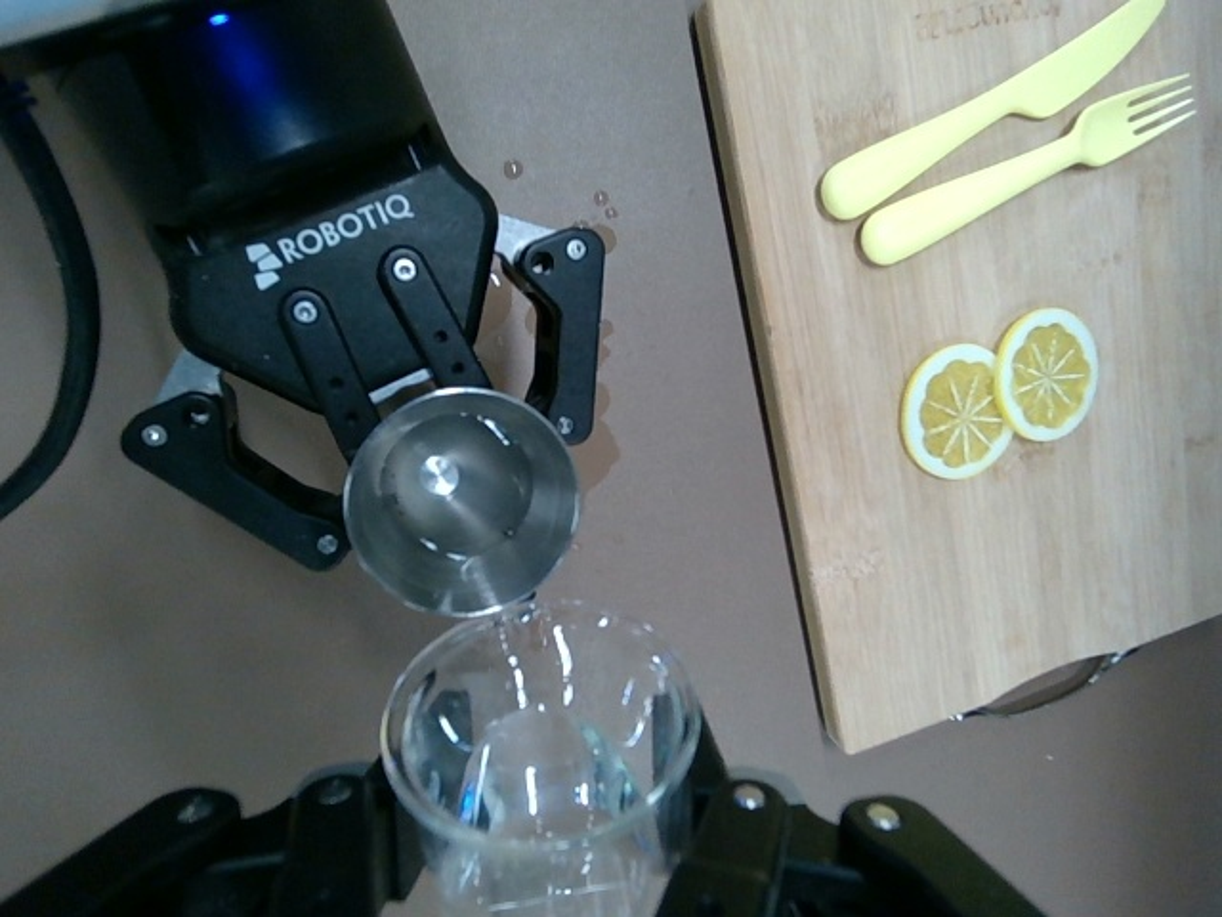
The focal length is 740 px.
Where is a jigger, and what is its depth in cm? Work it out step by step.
Position in the image: (461, 501)
Opposite edges: (392, 593), (532, 407)
Apparent size = √((532 - 392)² + (593 - 407)²) = 233 px
Real size ≈ 4.5 cm
Depth = focal length · real size / apparent size = 740 · 4.5 / 233 = 14.3 cm
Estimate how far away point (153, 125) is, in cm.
13.8
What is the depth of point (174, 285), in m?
0.157
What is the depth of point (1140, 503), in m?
0.355
